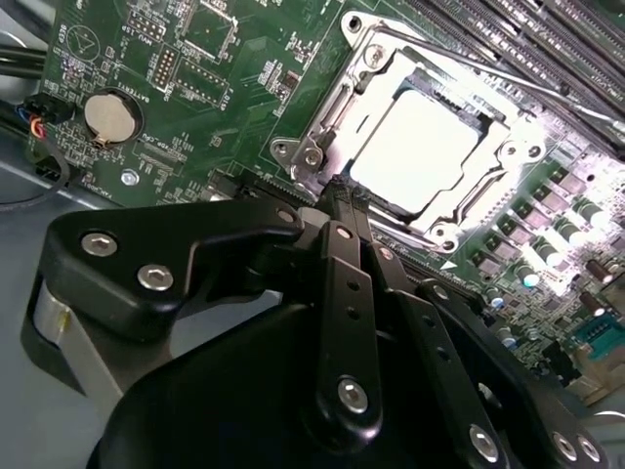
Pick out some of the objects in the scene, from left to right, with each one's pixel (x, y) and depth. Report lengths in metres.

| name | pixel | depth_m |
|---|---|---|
| black cable connector | [54, 110] | 0.148 |
| green motherboard | [211, 84] | 0.154 |
| black memory slot | [478, 40] | 0.143 |
| black memory slot | [480, 21] | 0.139 |
| cylindrical capacitor | [495, 299] | 0.198 |
| cylindrical capacitor | [504, 334] | 0.215 |
| cylindrical capacitor | [529, 278] | 0.191 |
| cylindrical capacitor | [548, 253] | 0.185 |
| cylindrical capacitor | [569, 232] | 0.180 |
| cylindrical capacitor | [593, 305] | 0.199 |
| cylindrical capacitor | [593, 266] | 0.192 |
| black memory slot | [597, 73] | 0.149 |
| cylindrical capacitor | [598, 218] | 0.173 |
| black memory slot | [604, 38] | 0.142 |

